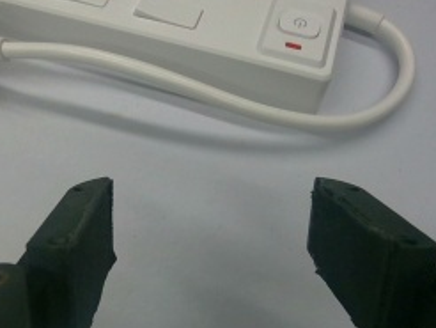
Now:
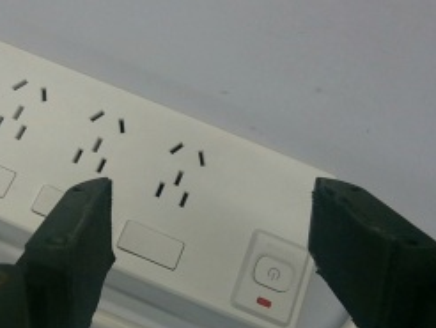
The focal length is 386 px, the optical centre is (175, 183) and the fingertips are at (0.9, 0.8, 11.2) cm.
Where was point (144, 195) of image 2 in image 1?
out of view
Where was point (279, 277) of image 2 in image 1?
[306, 25]
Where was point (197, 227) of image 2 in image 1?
out of view
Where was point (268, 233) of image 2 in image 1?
out of view
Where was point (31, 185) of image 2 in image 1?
out of view
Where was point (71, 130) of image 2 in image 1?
out of view
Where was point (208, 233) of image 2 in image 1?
[226, 1]
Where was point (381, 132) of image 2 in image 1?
out of view
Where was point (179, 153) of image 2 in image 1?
out of view
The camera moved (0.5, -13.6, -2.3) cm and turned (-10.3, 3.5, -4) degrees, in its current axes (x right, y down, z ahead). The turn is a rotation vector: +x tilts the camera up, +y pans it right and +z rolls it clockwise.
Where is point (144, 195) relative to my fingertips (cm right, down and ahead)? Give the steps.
Match in image 1: out of view, so can't triangulate
Depth by eye ≈ 18.6 cm
Right of the camera = (x - centre x) · depth / focal length = (144 - 175) · 18.6 / 386 = -1.5 cm
Down from the camera = (y - centre y) · depth / focal length = (195 - 183) · 18.6 / 386 = 0.6 cm
From the fingertips = (right, down, depth) - fingertips = (-1.5, 0.6, 18.6) - (0.9, 0.8, 11.2) = (-2.4, -0.2, 7.4) cm
Between the fingers? no
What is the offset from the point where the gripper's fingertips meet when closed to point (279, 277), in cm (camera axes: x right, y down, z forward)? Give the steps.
Match in image 1: (306, 25)
Lens distortion: small
With the camera's turn undone = (306, 25) rotated by (10.3, -3.5, 4) degrees = (305, -49)
Parallax in y = -49 - 277 = -326 px
Pixels from centre = -49 - 183 = -232 px
Depth = (focal length · move down - pixels from centre · move ahead) / parallax = (386 · (-13.6) - (-232) · (-2.3)) / (-326) = (-5249.6 - 533.6) / (-326) = -5783.2 / (-326) = 17.7 cm
Right of the camera = (x - centre x) · depth / focal length = (279 - 175) · 17.7 / 386 = 4.8 cm
Down from the camera = (y - centre y) · depth / focal length = (277 - 183) · 17.7 / 386 = 4.3 cm
From the fingertips = (right, down, depth) - fingertips = (4.8, 4.3, 17.7) - (0.9, 0.8, 11.2) = (3.9, 3.5, 6.5) cm
Between the fingers? no
